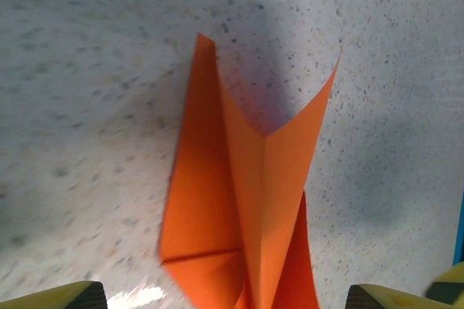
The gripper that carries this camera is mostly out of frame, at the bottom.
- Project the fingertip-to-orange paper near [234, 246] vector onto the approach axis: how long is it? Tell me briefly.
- Approximately 7.2 centimetres.
